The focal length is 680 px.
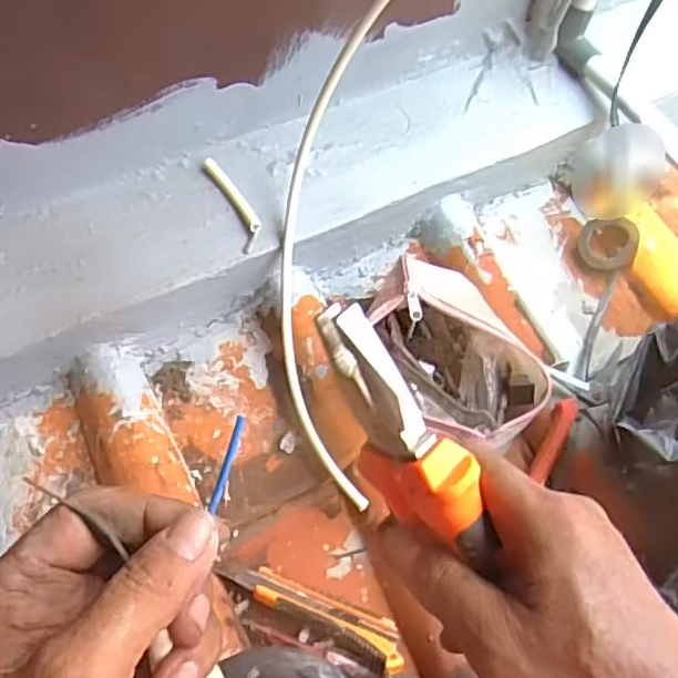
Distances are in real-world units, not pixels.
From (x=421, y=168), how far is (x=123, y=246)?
11.54 inches

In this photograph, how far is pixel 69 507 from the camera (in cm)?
24.8

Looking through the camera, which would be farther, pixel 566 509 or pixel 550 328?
pixel 550 328

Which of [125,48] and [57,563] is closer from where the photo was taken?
[57,563]

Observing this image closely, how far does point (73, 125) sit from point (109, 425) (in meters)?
0.255

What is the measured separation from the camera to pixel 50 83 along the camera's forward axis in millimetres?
535

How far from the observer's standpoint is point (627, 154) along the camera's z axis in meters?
0.689

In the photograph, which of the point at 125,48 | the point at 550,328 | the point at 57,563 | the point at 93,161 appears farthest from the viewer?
the point at 550,328

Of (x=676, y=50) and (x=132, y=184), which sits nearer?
(x=132, y=184)

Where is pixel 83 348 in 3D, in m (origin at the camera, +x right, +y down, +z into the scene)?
(-0.225, 0.008, 0.597)

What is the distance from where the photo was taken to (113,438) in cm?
57.6

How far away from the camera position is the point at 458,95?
0.704 m

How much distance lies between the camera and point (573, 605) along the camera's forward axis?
0.755ft

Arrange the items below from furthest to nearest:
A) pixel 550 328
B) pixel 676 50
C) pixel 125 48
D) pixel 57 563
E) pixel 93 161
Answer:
1. pixel 676 50
2. pixel 550 328
3. pixel 93 161
4. pixel 125 48
5. pixel 57 563

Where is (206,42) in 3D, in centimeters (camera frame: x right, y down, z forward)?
(-11.2, -25.0, 57.2)

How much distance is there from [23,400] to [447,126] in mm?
485

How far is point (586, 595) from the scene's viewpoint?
0.231 m

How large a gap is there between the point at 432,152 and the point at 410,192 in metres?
0.051

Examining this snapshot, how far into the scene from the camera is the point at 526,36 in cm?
72.1

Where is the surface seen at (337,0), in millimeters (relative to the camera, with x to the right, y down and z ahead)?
(-1, -296, 594)

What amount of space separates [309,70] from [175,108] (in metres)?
0.129

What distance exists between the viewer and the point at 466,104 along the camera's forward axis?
27.62 inches

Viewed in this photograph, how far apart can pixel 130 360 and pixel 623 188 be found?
1.708ft
